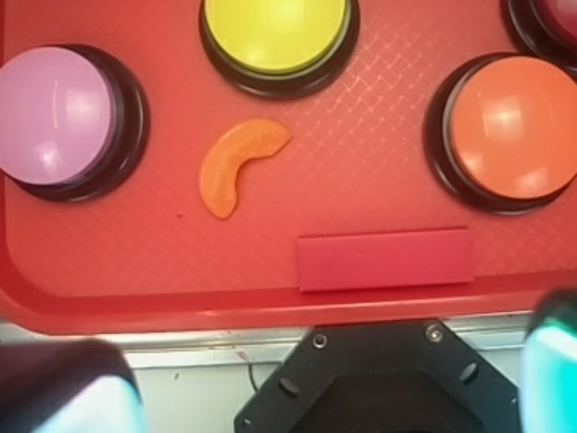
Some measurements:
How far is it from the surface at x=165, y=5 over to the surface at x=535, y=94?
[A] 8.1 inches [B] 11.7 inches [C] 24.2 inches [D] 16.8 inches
A

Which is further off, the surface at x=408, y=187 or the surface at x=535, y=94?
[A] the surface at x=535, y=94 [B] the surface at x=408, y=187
B

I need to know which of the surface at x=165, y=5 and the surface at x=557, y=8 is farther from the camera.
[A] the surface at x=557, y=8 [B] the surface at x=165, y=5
B

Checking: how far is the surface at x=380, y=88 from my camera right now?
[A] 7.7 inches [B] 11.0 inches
B

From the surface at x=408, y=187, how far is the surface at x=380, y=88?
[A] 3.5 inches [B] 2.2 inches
B

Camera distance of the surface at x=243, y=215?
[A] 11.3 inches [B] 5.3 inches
A

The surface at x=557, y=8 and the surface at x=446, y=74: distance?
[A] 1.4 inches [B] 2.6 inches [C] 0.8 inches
B

